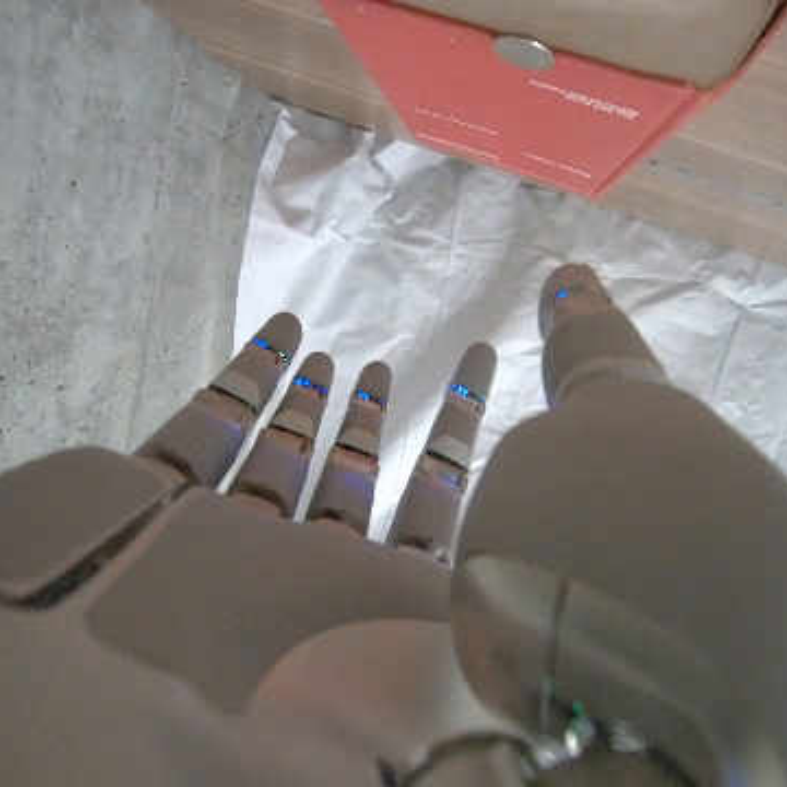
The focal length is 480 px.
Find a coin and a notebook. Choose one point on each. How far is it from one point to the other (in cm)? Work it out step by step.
Coin: at (523, 51), depth ≈ 17.9 cm
Notebook: at (558, 88), depth ≈ 20.6 cm
Gap in the image plane ≈ 2.2 cm
Depth gap = 20.6 - 17.9 = 2.7 cm
Straight-line distance = √(gap in the image plane² + depth gap²) = √(2.2² + 2.7²) = 3.5 cm
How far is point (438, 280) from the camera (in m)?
0.712
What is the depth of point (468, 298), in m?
0.707
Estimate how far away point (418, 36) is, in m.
0.200
